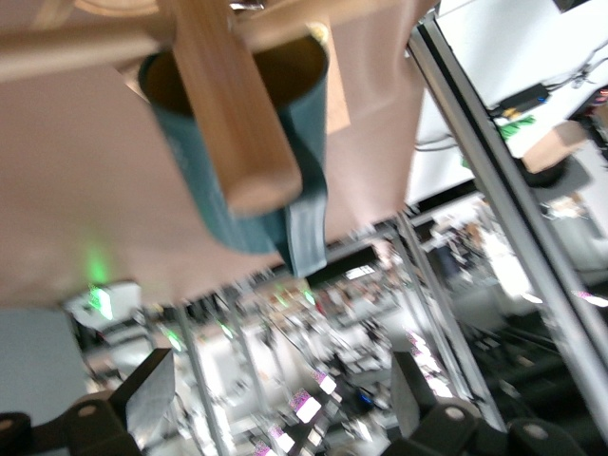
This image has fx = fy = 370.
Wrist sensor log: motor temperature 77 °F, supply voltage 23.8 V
Of the cup at (x=201, y=190) and the surface at (x=409, y=401), which has the smaller depth?
Answer:
The surface at (x=409, y=401).
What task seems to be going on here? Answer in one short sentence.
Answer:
The robot seems to be handling a mug on or near a wooden rack.
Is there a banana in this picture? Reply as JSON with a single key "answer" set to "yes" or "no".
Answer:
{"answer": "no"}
Camera-to-surface at (x=261, y=188) range (centimetres)? Round it.
Answer:
10 cm.
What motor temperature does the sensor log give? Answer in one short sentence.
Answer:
The motor temperature is 77 °F.
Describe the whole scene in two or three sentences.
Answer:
A teal mug and some rounded wooden pegs are close to the camera, against a tan surface. Dark gripper fingers show along the bottom edge. Behind them is a blurry, cluttered indoor space with metal frame bars, bright lights and assorted equipment, all seen at a tilted angle.
